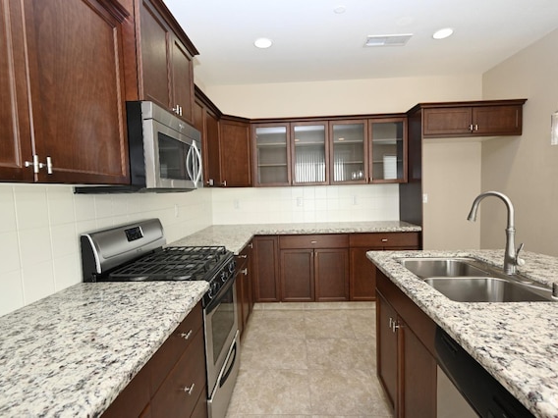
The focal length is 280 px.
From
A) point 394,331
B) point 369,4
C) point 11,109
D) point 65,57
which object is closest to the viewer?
point 11,109

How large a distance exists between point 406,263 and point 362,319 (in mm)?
1486

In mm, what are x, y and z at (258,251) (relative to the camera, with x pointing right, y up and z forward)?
(-228, -483, 3183)

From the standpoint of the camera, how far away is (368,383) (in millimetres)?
1972

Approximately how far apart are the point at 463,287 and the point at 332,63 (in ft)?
8.31

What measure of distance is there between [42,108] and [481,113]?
11.7 feet

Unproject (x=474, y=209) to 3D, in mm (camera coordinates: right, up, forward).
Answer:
(952, -2, 1386)

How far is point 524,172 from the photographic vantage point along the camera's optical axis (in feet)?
9.35

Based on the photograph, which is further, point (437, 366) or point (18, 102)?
point (437, 366)

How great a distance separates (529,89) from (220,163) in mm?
3186

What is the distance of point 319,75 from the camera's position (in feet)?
10.9

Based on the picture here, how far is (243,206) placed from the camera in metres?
3.71

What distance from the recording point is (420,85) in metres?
3.50

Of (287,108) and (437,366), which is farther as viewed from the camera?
(287,108)

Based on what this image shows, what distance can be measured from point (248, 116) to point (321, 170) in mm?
1183

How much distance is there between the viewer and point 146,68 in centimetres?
138

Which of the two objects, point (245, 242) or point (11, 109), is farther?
point (245, 242)

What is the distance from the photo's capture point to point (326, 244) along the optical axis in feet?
10.4

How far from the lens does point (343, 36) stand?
2471mm

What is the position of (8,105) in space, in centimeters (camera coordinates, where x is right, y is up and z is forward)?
(-75, 29, 78)

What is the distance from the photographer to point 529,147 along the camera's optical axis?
2802mm

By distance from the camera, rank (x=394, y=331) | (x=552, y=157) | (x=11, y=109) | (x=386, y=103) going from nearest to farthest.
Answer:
(x=11, y=109) → (x=394, y=331) → (x=552, y=157) → (x=386, y=103)

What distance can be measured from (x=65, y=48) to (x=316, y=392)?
2.26m
